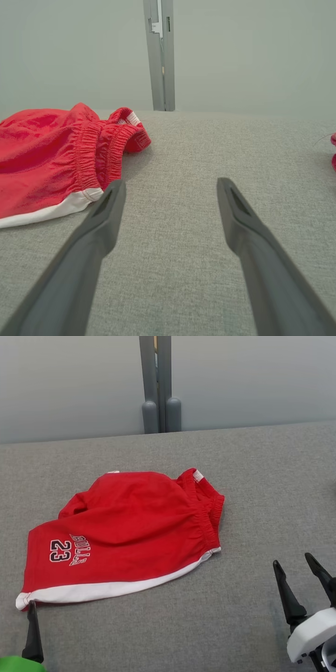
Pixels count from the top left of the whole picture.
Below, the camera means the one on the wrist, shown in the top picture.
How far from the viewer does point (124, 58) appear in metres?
0.687

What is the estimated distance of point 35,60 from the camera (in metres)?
0.732

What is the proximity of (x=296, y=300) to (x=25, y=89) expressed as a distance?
0.972m

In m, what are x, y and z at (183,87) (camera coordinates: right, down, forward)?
(0.050, -0.249, 0.718)

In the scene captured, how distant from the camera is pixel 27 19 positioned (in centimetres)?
66.1

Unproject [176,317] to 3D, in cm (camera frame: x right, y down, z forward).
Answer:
(0.6, 10.3, 15.8)

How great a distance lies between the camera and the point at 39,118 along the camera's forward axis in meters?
0.321

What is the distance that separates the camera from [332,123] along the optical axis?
1.274ft

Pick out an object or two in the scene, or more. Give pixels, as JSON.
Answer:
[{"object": "elastic waistband", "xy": [97, 153]}]

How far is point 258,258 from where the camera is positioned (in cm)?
7.0

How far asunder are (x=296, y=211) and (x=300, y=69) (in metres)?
0.564

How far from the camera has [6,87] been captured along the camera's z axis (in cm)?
81.2

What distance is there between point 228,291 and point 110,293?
87mm

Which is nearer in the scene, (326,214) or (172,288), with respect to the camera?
(172,288)

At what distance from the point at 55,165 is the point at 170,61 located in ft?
1.859

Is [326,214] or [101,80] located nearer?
[326,214]

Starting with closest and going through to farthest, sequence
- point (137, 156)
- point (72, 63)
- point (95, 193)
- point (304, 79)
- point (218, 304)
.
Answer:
point (218, 304), point (95, 193), point (137, 156), point (304, 79), point (72, 63)

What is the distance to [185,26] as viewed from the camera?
0.614 m
